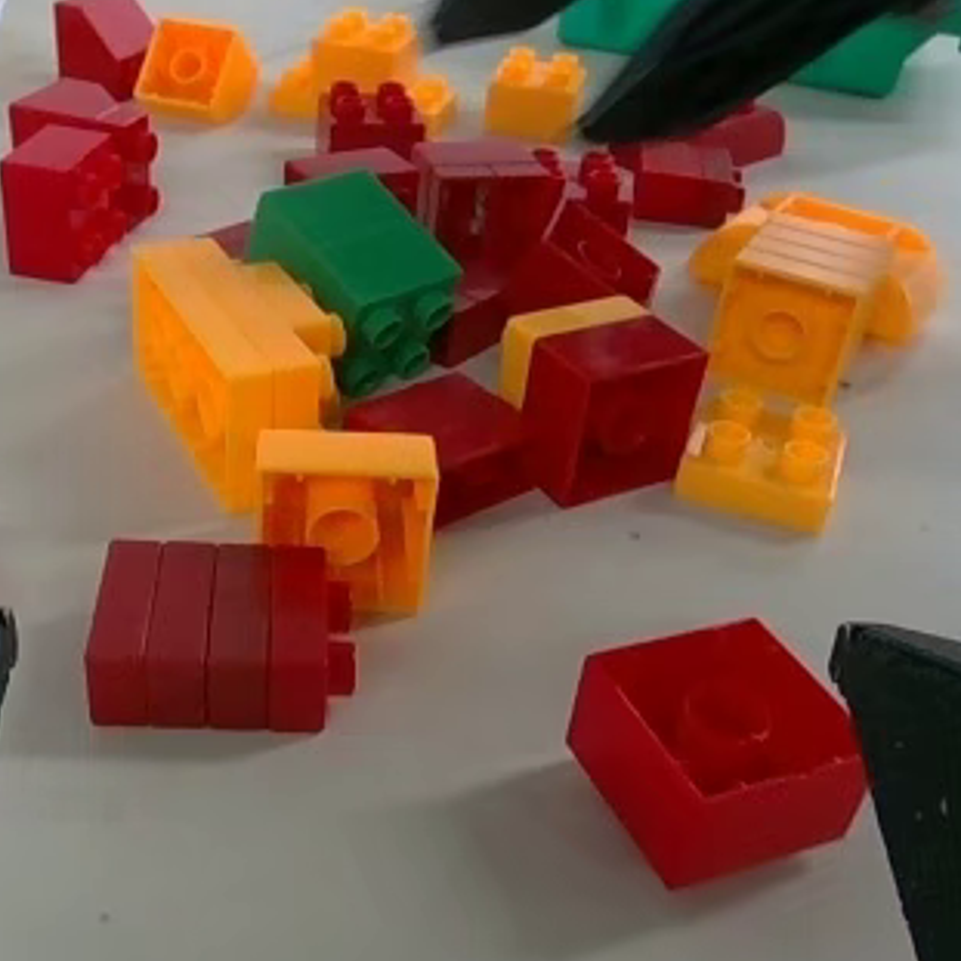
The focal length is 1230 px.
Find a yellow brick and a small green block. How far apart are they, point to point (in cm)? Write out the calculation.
Yellow brick: pixel (353, 495), depth ~ 20.9 cm
Small green block: pixel (338, 233), depth ~ 27.4 cm
Gap in the image plane ~ 6.4 cm
Depth gap = 27.4 - 20.9 = 6.5 cm
Distance = sqrt(gap in the image plane**2 + depth gap**2) = sqrt(6.4**2 + 6.5**2) = 9.1 cm
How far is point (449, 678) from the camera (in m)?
0.22
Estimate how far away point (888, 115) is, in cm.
48.8
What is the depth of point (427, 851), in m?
0.19
